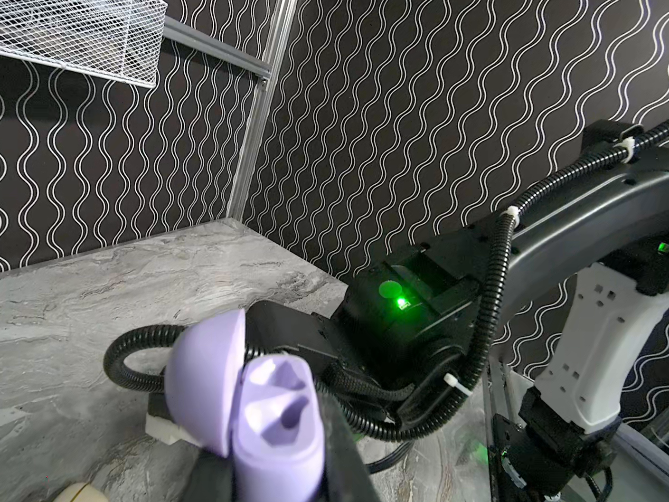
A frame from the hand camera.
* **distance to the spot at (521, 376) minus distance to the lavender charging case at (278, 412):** 27.6 inches
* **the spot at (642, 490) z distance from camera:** 23.7 inches
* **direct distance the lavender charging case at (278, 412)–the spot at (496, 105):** 29.5 inches
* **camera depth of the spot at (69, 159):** 18.3 inches
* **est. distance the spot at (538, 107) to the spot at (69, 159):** 33.4 inches
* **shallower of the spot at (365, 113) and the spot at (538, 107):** the spot at (538, 107)
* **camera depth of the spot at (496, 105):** 26.6 inches
